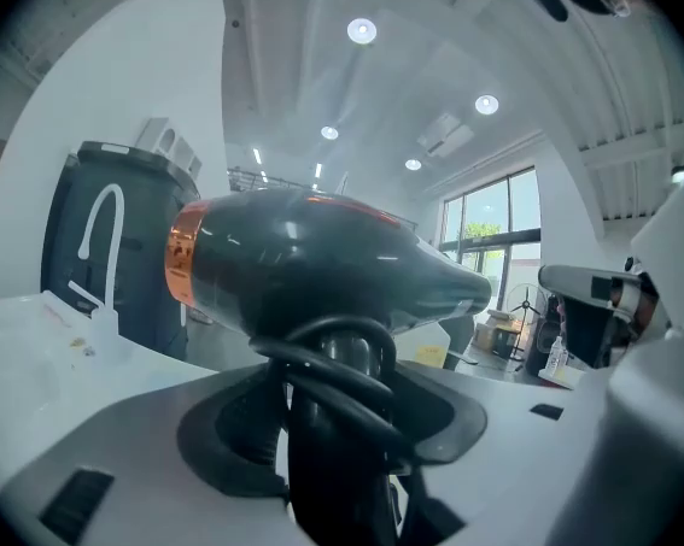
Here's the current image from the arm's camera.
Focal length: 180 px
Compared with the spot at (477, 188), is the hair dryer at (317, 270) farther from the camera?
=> no
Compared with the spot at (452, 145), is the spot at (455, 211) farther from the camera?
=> yes
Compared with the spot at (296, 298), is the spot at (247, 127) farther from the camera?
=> yes
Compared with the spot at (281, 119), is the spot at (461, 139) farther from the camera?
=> no
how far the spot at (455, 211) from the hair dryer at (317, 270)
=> approx. 729 cm
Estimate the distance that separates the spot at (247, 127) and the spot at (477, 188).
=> approx. 768 cm
